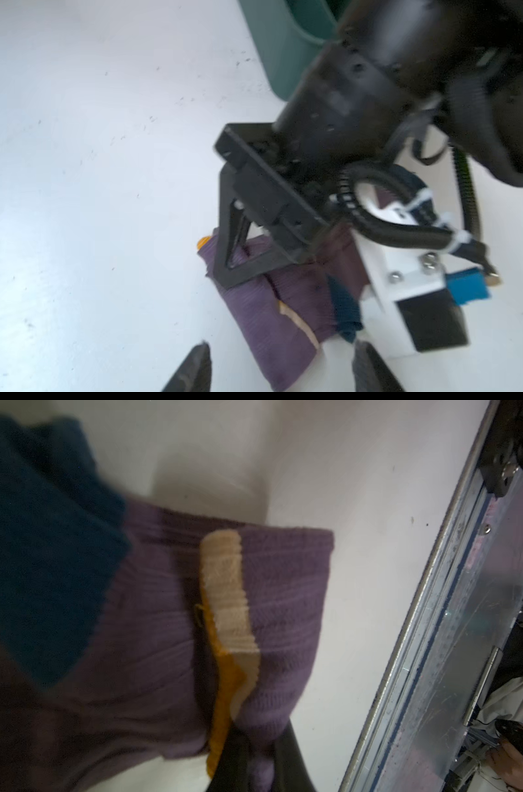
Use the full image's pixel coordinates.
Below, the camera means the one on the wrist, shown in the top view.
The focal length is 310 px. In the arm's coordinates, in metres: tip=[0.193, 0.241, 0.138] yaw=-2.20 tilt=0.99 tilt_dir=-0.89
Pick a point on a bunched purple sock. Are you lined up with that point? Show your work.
Bunched purple sock: at (274, 323)
Where the gripper would land if lowered straight down: (203, 359)
Error right in the picture ≈ 0.042 m
Error up in the picture ≈ 0.020 m
Picture right, in the arm's axes = (cos(yaw), sin(yaw)) = (cos(-2.20), sin(-2.20)) = (-0.589, -0.808)
Picture up, in the arm's axes = (-sin(yaw), cos(yaw)) = (0.808, -0.589)
Move = error right × picture right + error up × picture up = 0.042 × (-0.589, -0.808) + 0.020 × (0.808, -0.589) = (-0.009, -0.046) m
Target = tip + move = (0.193, 0.241) + (-0.009, -0.046) = (0.184, 0.195) m
Length of the move = √((-0.009)² + (-0.046)²) = 0.047 m
Lined up (within 0.02 m)? 0.047 ≥ 0.02, so no
